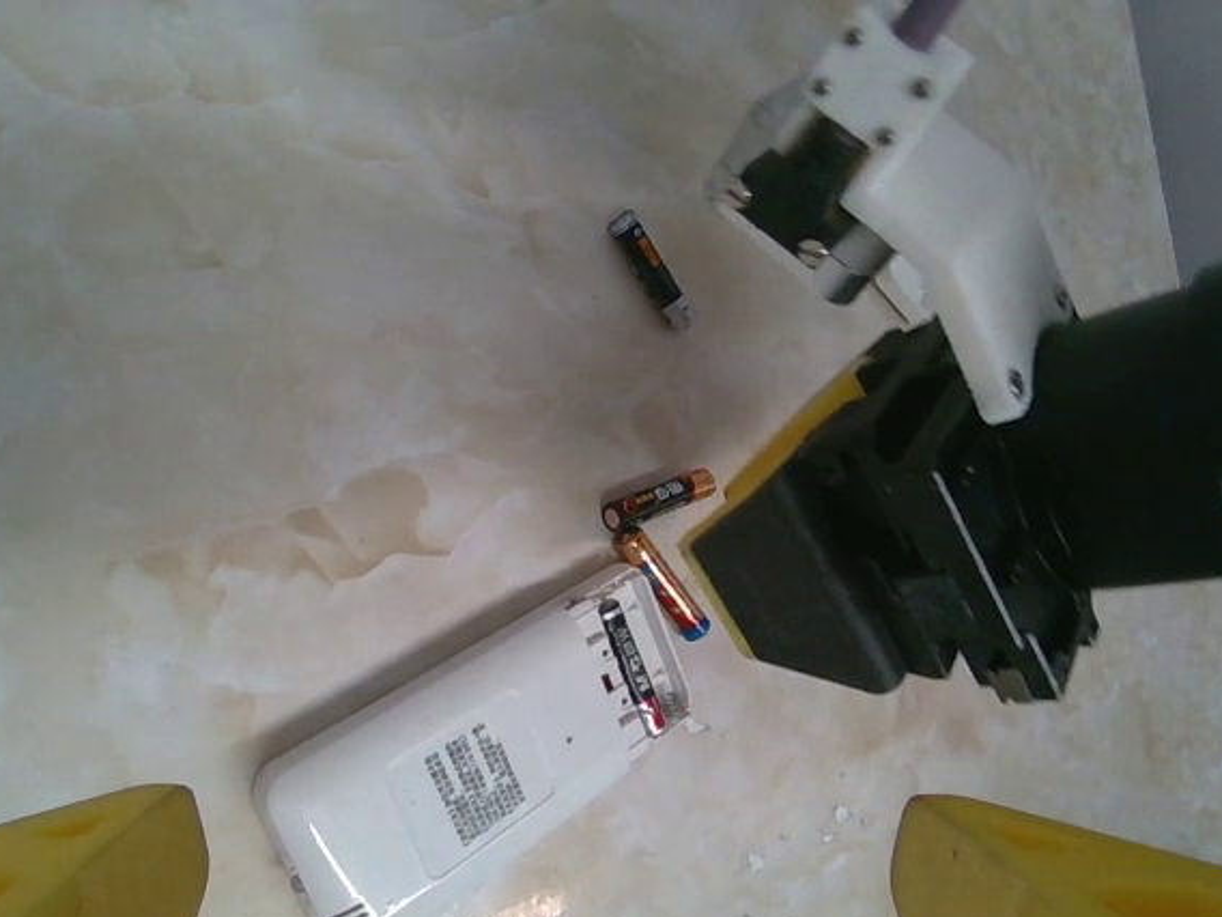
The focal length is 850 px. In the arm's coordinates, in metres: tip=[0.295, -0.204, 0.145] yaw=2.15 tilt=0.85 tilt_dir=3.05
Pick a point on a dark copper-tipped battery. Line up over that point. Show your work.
Dark copper-tipped battery: pixel (622, 515)
Spot straight below the gripper: (230, 746)
Gap right in the picture ≈ 0.113 m
Gap up in the picture ≈ 0.067 m
Picture right, in the arm's axes = (cos(yaw), sin(yaw)) = (cos(2.15), sin(2.15)) = (-0.547, 0.837)
Picture up, in the arm's axes = (-sin(yaw), cos(yaw)) = (-0.837, -0.547)
Move = gap right × picture right + gap up × picture up = 0.113 × (-0.547, 0.837) + 0.067 × (-0.837, -0.547) = (-0.118, 0.058) m
Goal = tip + move = (0.295, -0.204) + (-0.118, 0.058) = (0.177, -0.146) m
Distance to move = √((-0.118)² + 0.058²) = 0.131 m
Already lined up (within 0.02 m)? 0.131 ≥ 0.02, so no
